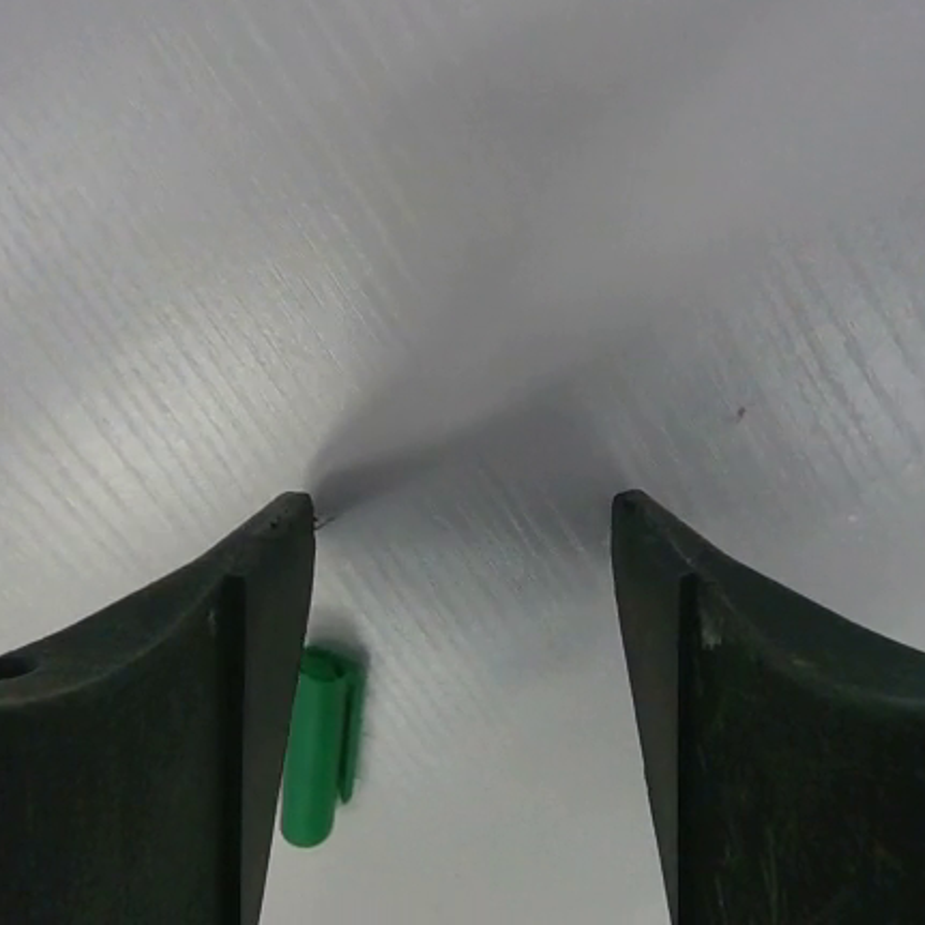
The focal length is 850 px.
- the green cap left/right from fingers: left by 0.025 m
